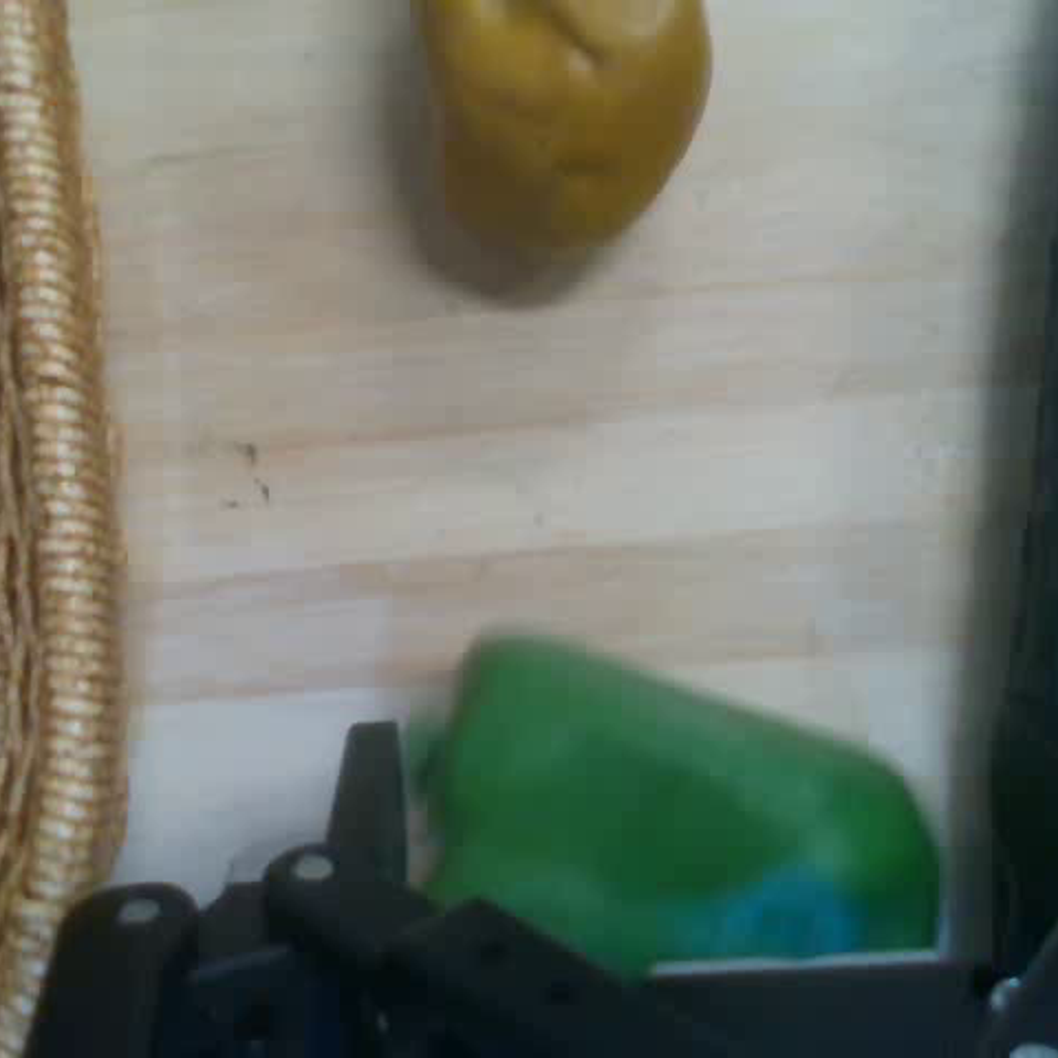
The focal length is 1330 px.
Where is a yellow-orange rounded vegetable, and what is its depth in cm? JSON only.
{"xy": [569, 100], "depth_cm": 21.6}
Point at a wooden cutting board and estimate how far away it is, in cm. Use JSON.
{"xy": [726, 461], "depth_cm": 26.6}
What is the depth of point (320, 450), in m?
0.274
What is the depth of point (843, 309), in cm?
26.7
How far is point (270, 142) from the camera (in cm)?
28.1
